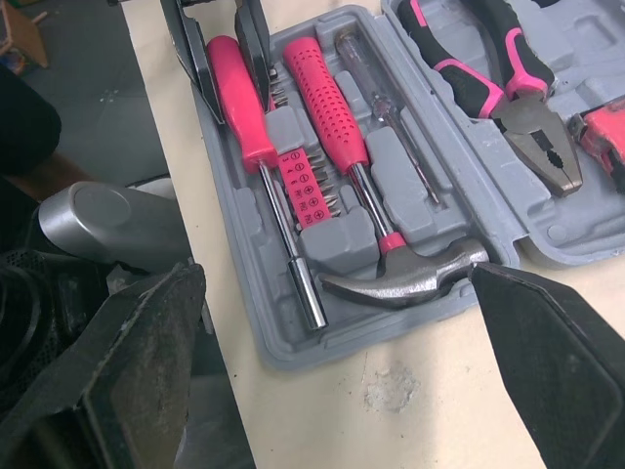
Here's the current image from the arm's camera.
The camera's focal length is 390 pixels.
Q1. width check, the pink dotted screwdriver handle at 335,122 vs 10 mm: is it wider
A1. yes

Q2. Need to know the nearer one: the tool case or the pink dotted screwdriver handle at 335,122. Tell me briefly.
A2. The tool case, by the look of it.

